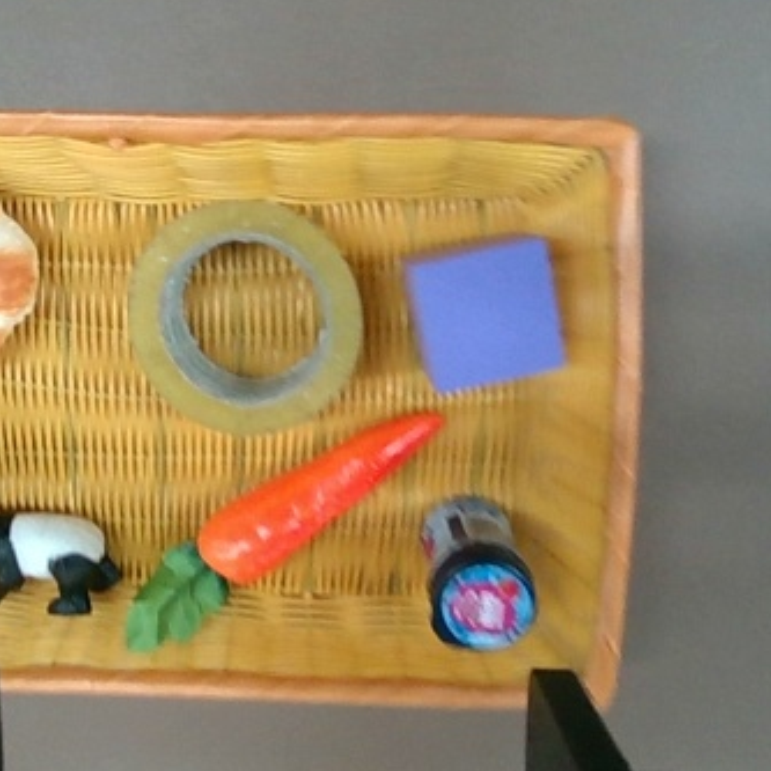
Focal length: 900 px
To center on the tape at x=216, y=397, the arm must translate left.
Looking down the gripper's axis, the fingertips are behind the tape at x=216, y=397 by 27.2 centimeters.
